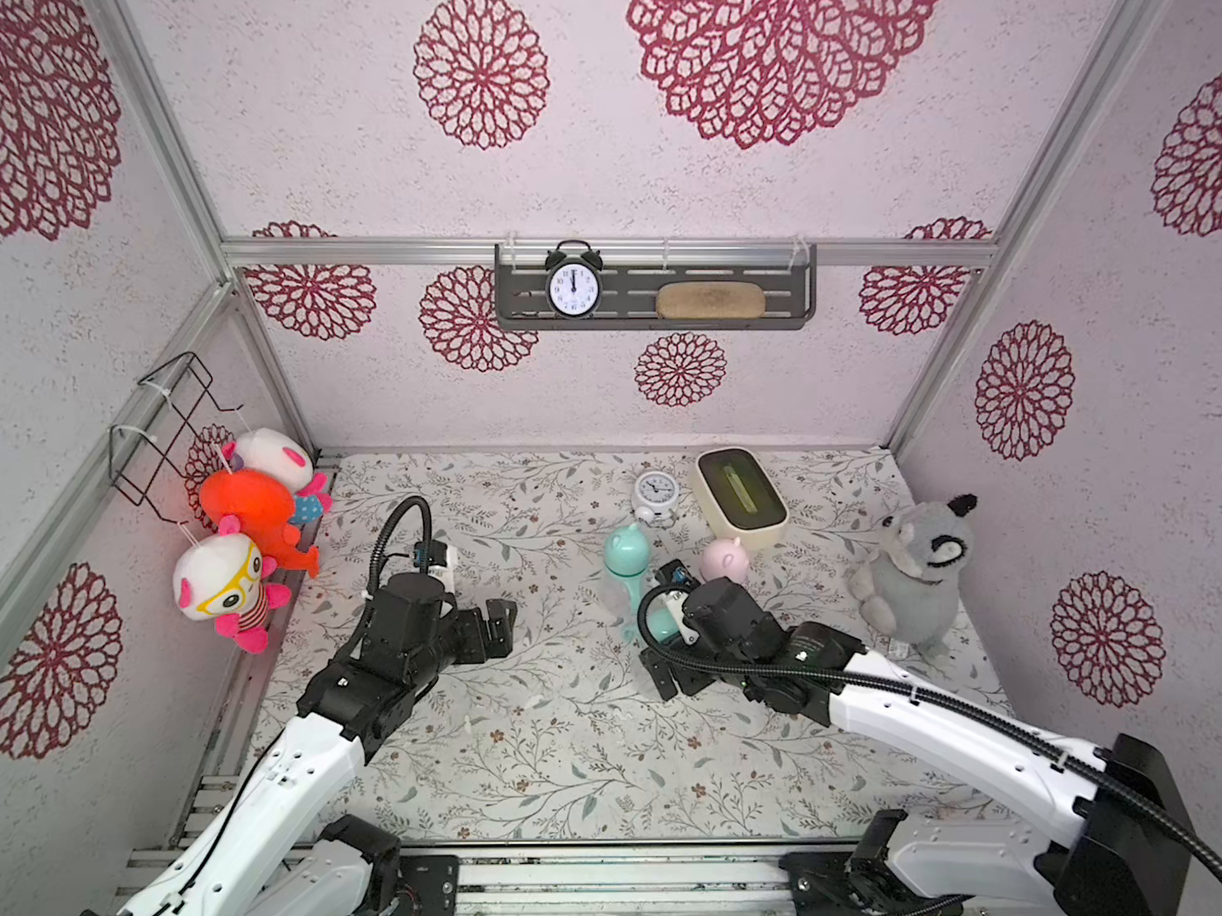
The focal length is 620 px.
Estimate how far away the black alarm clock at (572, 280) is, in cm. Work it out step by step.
Edge pixels: (572, 241), (572, 319)
Real size ≈ 11.8 cm
Apparent size = 319 − 241 = 78 px
Distance from the camera = focal length × real size ÷ apparent size = 620 × 11.8 ÷ 78 = 93.8 cm
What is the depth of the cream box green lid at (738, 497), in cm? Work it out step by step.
Edge pixels: (693, 497), (783, 497)
Real size ≈ 15.4 cm
Apparent size = 783 − 693 = 90 px
Distance from the camera = focal length × real size ÷ apparent size = 620 × 15.4 ÷ 90 = 106.1 cm
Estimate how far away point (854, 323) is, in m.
1.071
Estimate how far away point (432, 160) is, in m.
0.858
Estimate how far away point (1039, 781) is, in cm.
43.4
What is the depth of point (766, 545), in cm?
107.0
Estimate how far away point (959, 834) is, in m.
0.584
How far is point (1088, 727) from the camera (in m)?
0.823
